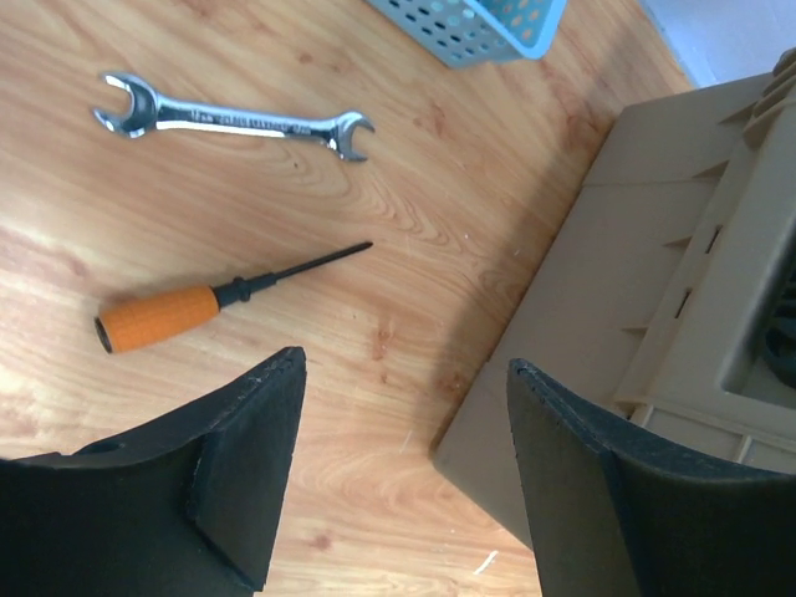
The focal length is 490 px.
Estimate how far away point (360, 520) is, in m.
0.41
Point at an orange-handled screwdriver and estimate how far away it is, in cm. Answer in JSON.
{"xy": [137, 323], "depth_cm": 26.7}
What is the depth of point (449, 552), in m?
0.48
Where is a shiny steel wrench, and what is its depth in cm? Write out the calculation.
Pixel: (153, 111)
Edges: (130, 105), (351, 142)
Span in the image = √((351 - 130)² + (142 - 105)²) = 224 px
Real span ≈ 13.7 cm
Depth = focal length · real span / span in the image = 490 · 13.7 / 224 = 30.0 cm
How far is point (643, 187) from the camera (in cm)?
41.3
